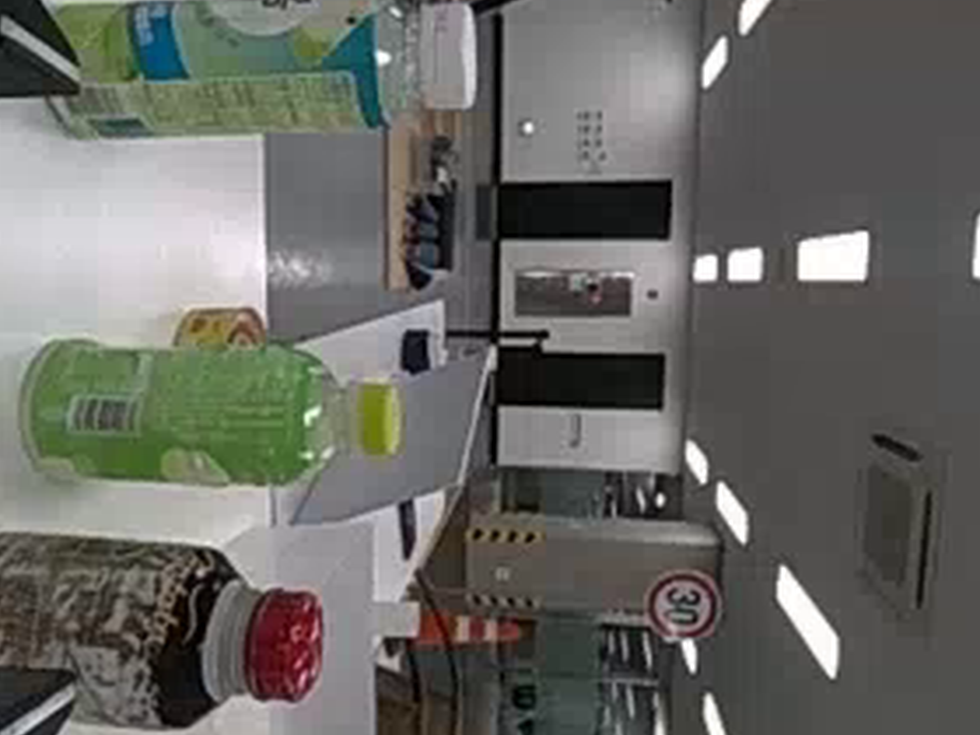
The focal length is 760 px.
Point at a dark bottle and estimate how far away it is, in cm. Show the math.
Pixel: (134, 614)
Opposite edges: (117, 726), (131, 544)
Span in pixels = √((131 − 117)² + (726 − 544)²) = 183 px
Physical span ≈ 6.1 cm
Distance from the camera = focal length × physical span / span in pixels = 760 × 6.1 / 183 = 25.3 cm
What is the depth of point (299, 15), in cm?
29.5
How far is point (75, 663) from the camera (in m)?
0.249
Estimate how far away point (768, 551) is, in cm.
557.6
